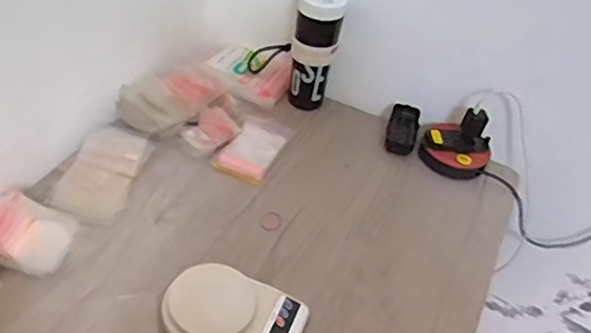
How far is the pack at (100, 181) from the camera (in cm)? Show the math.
Opposite edges: (123, 129), (79, 219)
Actual size ≈ 16.2 cm
Size in pixels = √((123 − 79)² + (219 − 129)²) = 100 px
Focal length ≈ 590 px
Depth = focal length × actual size / size in pixels = 590 × 16.2 / 100 = 95.6 cm
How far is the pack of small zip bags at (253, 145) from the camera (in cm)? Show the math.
Opposite edges: (271, 120), (233, 176)
Actual size ≈ 11.9 cm
Size in pixels = √((271 − 233)² + (176 − 120)²) = 68 px
Depth = focal length × actual size / size in pixels = 590 × 11.9 / 68 = 103.2 cm
